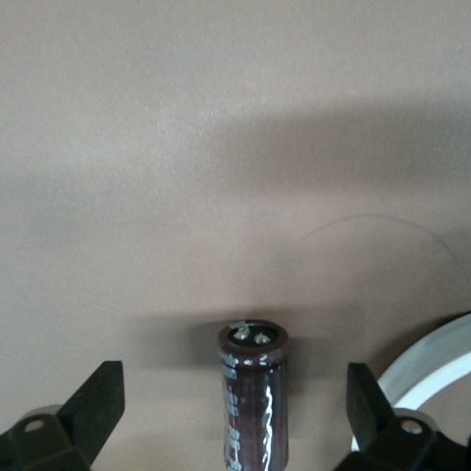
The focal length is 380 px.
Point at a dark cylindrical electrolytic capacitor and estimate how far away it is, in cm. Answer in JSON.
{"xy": [252, 345], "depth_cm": 15.3}
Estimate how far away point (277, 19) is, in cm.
14.2
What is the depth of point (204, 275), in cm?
17.0
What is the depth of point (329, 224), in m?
0.16
